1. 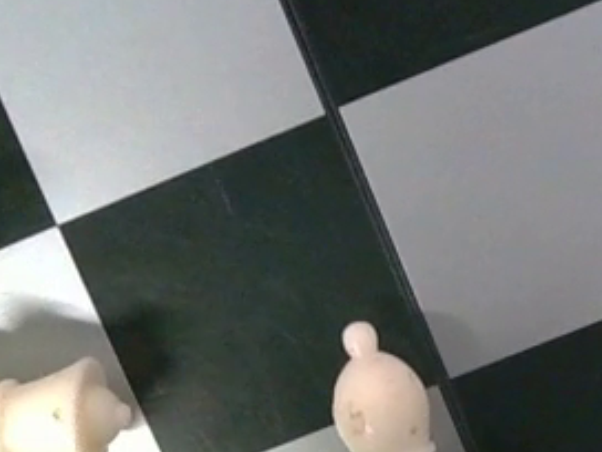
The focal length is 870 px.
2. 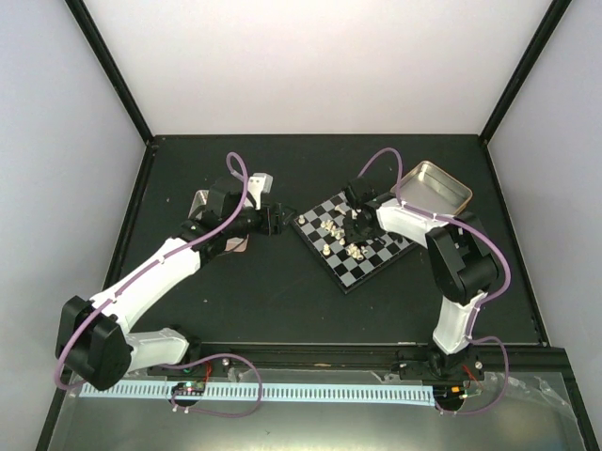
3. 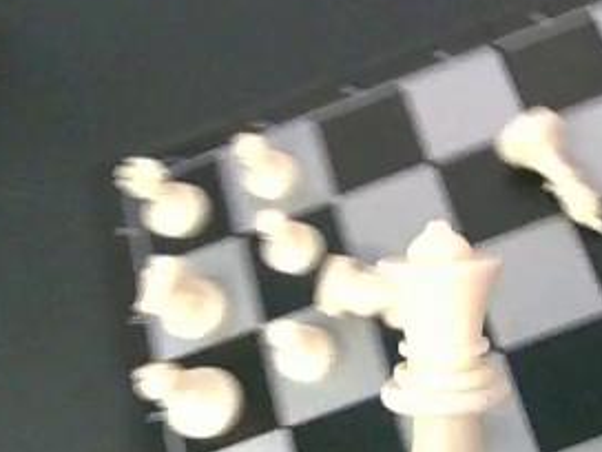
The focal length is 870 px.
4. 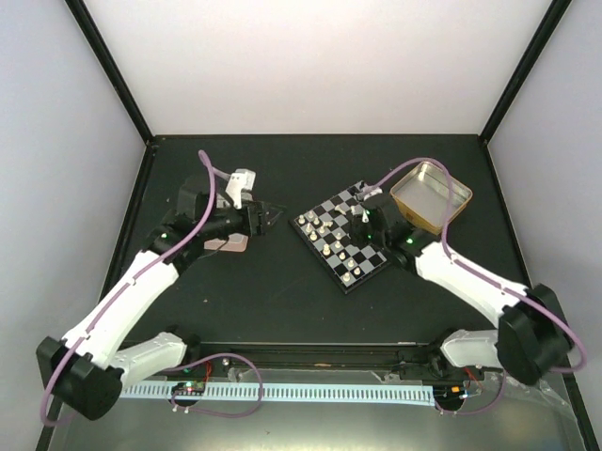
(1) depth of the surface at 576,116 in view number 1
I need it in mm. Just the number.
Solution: 88
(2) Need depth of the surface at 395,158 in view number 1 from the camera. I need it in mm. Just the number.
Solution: 91
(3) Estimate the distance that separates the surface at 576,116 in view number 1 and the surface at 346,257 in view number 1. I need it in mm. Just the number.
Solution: 28
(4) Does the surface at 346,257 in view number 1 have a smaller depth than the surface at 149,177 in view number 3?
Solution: yes
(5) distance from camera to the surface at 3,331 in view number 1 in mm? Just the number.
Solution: 99
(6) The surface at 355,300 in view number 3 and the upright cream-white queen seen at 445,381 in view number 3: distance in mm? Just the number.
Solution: 153
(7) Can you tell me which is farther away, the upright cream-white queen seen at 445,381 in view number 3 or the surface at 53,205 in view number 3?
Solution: surface at 53,205 in view number 3
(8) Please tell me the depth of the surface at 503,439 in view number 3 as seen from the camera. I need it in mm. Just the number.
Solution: 220
